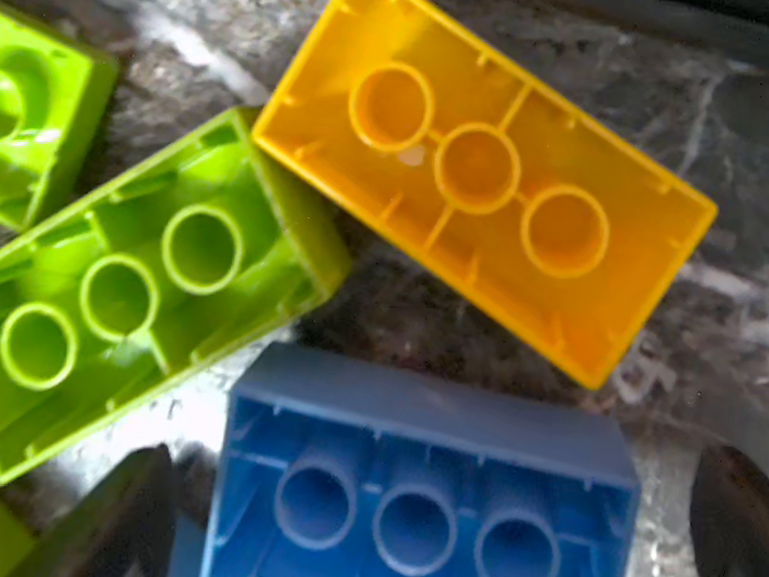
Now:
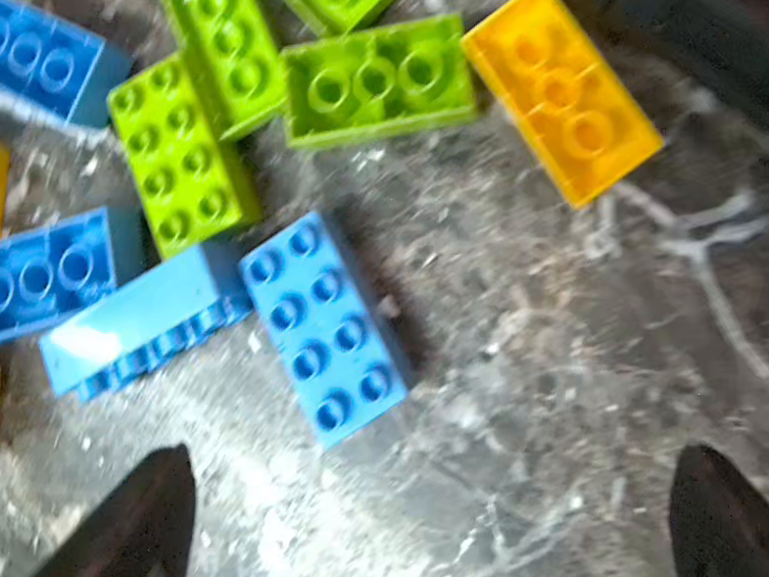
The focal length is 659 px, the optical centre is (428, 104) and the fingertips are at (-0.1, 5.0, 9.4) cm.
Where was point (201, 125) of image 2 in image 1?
out of view
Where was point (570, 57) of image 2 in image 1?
[477, 86]
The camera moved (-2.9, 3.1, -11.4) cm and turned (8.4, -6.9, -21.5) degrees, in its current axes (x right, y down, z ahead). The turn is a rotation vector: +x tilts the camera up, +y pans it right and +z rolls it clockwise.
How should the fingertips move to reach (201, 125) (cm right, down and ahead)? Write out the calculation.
Same point in image 1: out of view, so can't triangulate
Depth by eye ≈ 23.4 cm
Right of the camera = (x − centre x) × depth / focal length = (201 − 428) × 23.4 / 659 = -8.1 cm
Down from the camera = (y − centre y) × depth / focal length = (125 − 104) × 23.4 / 659 = 0.7 cm
From the fingertips = (right, down, depth) − fingertips = (-8.1, 0.7, 23.4) − (-0.1, 5.0, 9.4) = (-8.0, -4.3, 14.0) cm
Between the fingers? no
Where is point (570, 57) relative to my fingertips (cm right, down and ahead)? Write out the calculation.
Same point in image 1: (477, 86)
Lens distortion: small
Without the rotation = (477, 86) rotated by (-8.4, 6.9, 21.5) degrees = (542, 216)
Parallax in y = 216 − 57 = 159 px
Pixels from centre = 216 − 104 = 112 px
Depth = (focal length × move down − pixels from centre × move ahead) / parallax = (659 × 3.1 − 112 × (-11.4)) / 159 = (2042.9 − (-1276.8)) / 159 = 3319.7 / 159 = 20.9 cm
Right of the camera = (x − centre x) × depth / focal length = (570 − 428) × 20.9 / 659 = 4.5 cm
Down from the camera = (y − centre y) × depth / focal length = (57 − 104) × 20.9 / 659 = -1.5 cm
From the fingertips = (right, down, depth) − fingertips = (4.5, -1.5, 20.9) − (-0.1, 5.0, 9.4) = (4.6, -6.5, 11.5) cm
Between the fingers? no
